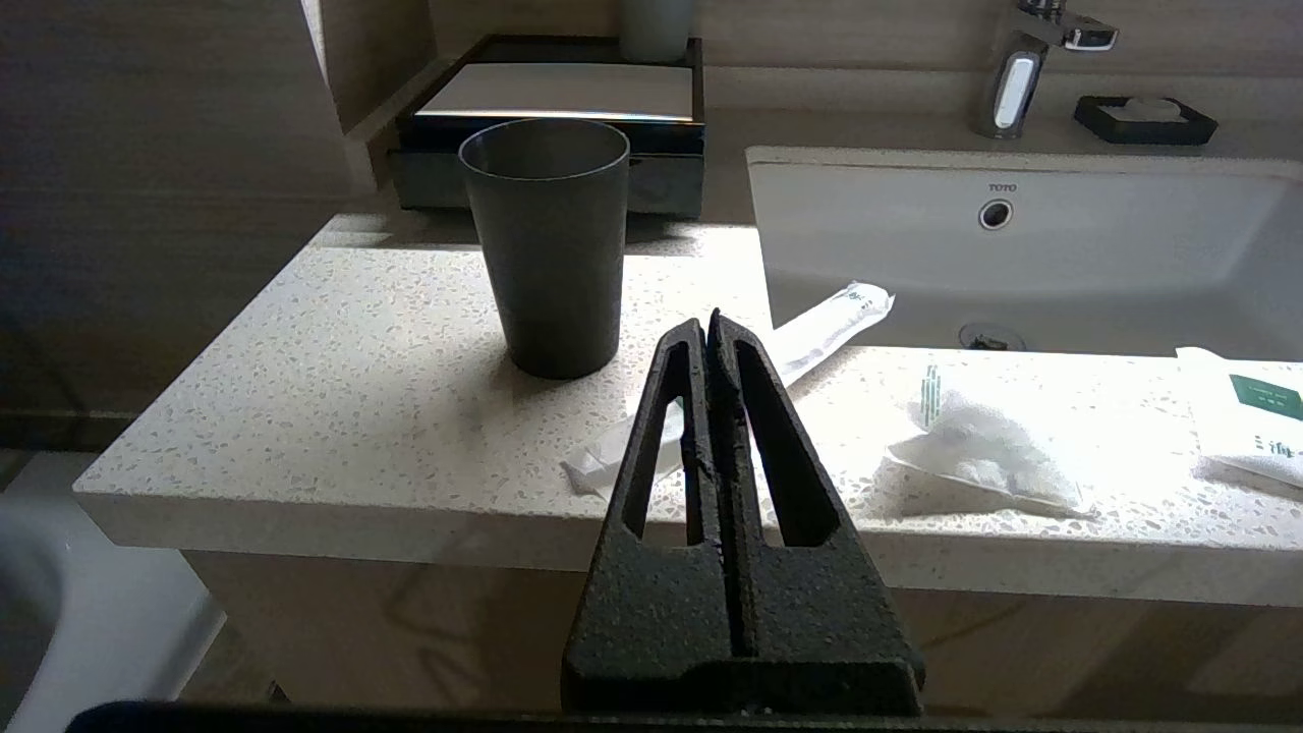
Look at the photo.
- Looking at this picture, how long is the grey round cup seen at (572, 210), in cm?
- Approximately 13.4 centimeters
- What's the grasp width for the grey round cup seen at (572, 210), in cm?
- Approximately 6.7 centimeters
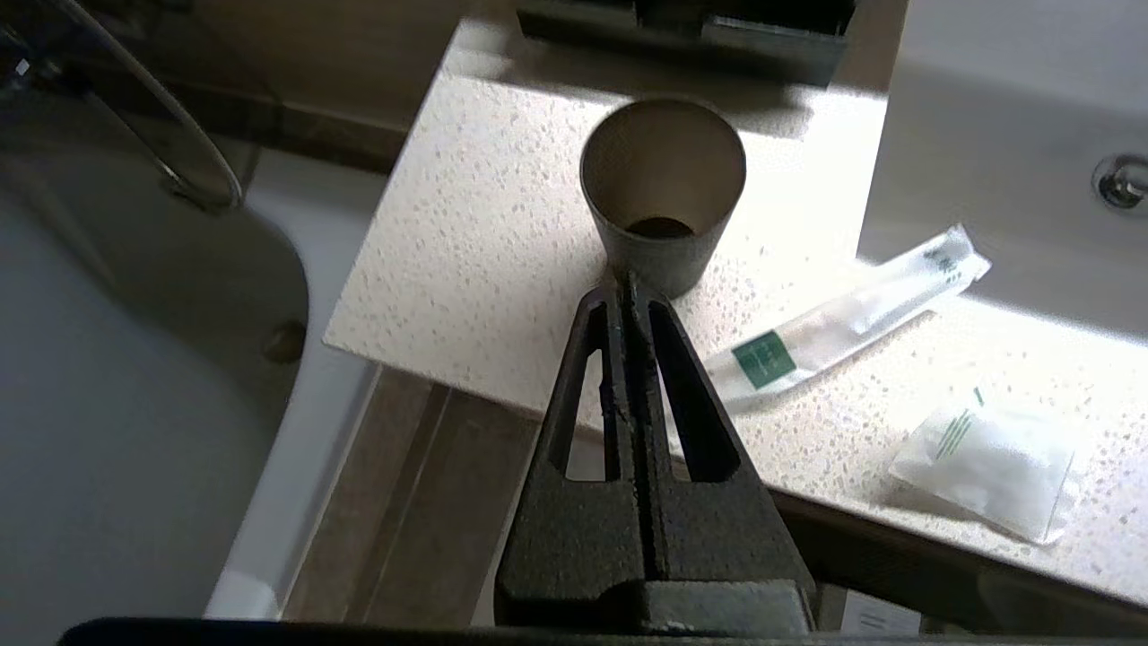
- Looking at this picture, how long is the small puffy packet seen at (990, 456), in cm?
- Approximately 9.0 centimeters
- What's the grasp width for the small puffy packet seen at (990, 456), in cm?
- Approximately 5.7 centimeters
